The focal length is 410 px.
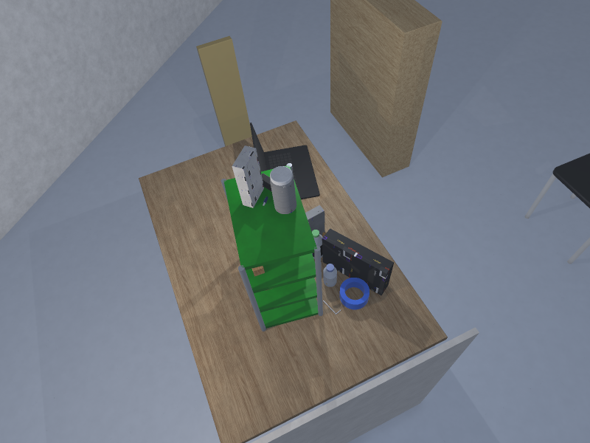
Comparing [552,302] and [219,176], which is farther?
[552,302]

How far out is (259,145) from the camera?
1.996 meters

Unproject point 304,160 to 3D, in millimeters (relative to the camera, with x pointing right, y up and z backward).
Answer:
(46, 301, -2037)

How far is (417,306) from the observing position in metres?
1.577

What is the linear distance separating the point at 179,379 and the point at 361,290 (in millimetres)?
1293

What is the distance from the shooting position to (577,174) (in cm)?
236.1

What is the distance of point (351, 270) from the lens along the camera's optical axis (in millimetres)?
1612

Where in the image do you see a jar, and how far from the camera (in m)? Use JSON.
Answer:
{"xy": [283, 190], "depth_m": 1.169}

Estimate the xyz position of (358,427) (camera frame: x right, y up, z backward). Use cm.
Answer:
(27.2, -88.7, -178.1)

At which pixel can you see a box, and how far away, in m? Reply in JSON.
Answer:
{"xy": [356, 261], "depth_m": 1.529}

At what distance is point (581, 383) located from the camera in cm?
215.5

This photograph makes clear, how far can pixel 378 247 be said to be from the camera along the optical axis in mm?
1738

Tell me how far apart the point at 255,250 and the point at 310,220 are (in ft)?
1.571

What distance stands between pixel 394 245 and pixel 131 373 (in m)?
1.775

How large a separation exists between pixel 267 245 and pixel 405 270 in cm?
161.1

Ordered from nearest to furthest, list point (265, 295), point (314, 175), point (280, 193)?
point (280, 193) < point (265, 295) < point (314, 175)

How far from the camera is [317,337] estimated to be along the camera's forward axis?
5.038ft

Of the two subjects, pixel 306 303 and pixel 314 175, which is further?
pixel 314 175

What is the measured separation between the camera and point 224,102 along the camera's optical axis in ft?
9.174

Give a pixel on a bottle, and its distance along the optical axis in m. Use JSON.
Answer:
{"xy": [330, 275], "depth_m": 1.581}
